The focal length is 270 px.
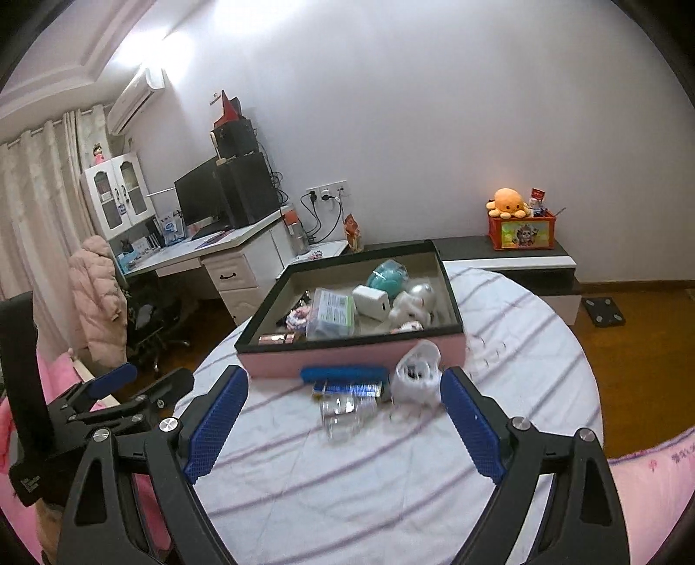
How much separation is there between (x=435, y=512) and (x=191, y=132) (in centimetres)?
219.2

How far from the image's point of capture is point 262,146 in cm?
135.3

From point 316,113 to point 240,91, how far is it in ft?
1.812

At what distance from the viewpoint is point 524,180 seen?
1.026m

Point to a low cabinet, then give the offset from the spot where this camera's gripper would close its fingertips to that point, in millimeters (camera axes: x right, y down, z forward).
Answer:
(521,261), offset (766, -194, 823)

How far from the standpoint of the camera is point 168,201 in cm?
185.9

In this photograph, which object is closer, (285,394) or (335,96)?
(285,394)

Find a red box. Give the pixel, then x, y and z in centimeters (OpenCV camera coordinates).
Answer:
[521, 230], at (81.1, -30.4, 98.6)

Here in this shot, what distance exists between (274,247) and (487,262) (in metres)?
1.052

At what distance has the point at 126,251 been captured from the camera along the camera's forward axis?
5.868ft

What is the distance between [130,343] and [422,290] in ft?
6.856

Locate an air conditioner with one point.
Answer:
(137,98)

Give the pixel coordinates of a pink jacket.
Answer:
(94,300)

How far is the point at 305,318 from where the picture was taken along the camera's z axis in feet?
1.303

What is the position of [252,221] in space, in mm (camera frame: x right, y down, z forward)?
(-468, -402, 1300)

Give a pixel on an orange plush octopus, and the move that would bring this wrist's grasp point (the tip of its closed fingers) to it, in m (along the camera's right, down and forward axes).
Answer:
(506, 202), offset (0.720, -0.456, 0.833)

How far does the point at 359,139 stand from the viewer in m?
1.204

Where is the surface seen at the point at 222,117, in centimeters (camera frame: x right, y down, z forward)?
(-62.9, -94.5, 106.7)

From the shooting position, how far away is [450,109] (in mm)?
973

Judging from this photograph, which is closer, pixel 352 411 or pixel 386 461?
pixel 386 461

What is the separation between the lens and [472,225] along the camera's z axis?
49.59 inches

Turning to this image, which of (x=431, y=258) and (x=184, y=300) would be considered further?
(x=184, y=300)
